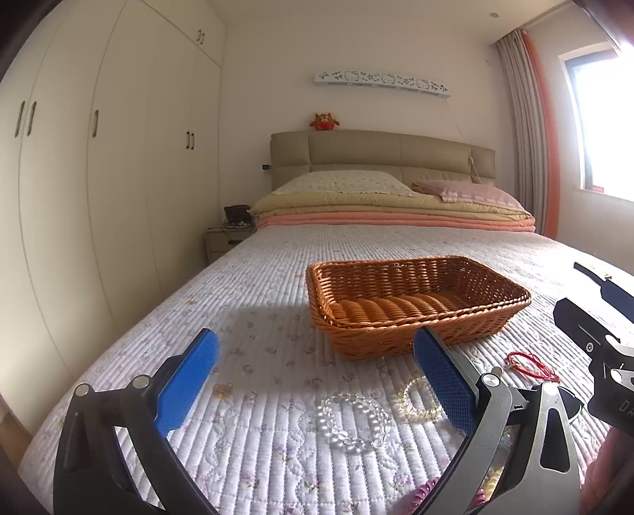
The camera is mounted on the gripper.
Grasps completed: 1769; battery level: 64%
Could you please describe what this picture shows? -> A bedroom seen past black gripper jaws with blue pads, with a wicker basket and several beaded or cord loops lying on a large bed with a quilted cover, beside a wall of white wardrobes and a bright window.
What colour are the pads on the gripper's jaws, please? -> The pads on the gripper's jaws are blue.
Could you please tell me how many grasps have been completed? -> 1769 grasps
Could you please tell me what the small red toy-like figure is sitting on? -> On top of the headboard
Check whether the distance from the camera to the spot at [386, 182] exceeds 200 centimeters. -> nope
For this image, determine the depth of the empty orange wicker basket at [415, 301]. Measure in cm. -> 32.9 centimeters
